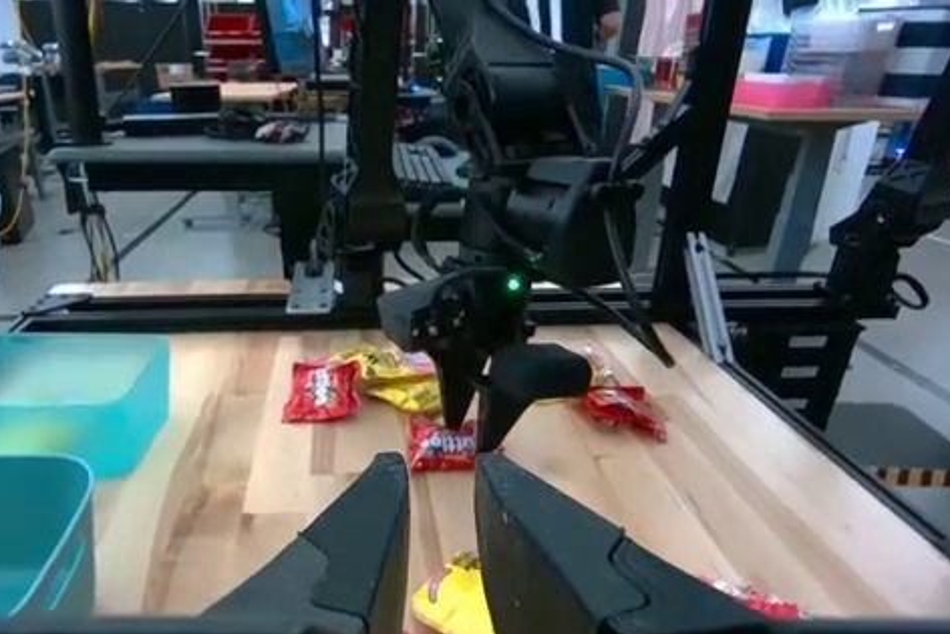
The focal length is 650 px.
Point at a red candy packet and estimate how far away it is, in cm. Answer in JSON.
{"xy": [323, 389], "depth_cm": 57.5}
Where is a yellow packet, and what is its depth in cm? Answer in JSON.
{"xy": [447, 602], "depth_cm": 35.1}
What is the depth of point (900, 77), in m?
1.797
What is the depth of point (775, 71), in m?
2.030
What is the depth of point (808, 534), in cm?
42.7
